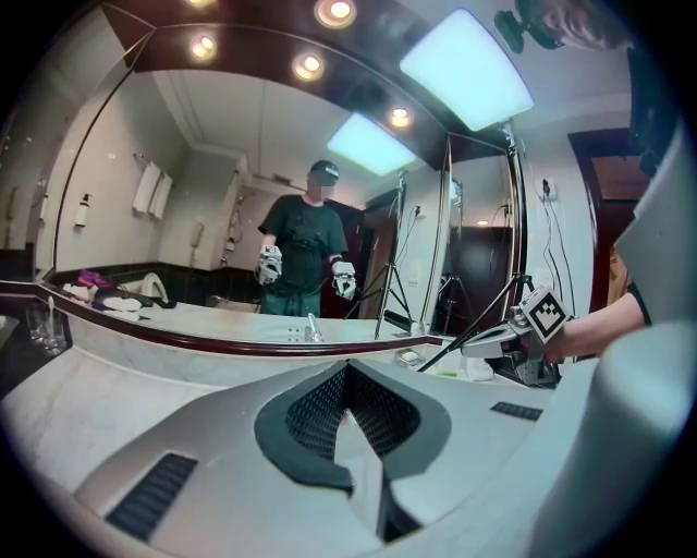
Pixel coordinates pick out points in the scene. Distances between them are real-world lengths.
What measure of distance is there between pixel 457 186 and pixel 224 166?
2.047m

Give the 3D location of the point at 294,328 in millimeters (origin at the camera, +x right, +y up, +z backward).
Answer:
(-264, -267, -803)

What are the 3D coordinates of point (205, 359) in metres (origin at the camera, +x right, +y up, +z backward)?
(-0.314, -0.184, -0.276)

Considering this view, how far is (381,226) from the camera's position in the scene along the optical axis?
1855 mm

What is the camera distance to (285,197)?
3.020ft

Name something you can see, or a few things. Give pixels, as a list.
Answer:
- mirror (217, 164)

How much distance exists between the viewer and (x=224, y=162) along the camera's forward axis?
123.5cm

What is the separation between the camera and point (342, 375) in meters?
0.097

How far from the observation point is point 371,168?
88.6 cm

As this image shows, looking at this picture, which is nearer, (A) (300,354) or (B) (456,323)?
(A) (300,354)

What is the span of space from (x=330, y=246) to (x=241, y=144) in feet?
4.855

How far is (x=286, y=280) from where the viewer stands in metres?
0.936

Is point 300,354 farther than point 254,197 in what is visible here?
No

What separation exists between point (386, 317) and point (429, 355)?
634 mm

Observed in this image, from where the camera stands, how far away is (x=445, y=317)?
87.9cm

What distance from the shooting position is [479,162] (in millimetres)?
750

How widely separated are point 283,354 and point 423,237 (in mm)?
1079

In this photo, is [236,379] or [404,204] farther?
[404,204]
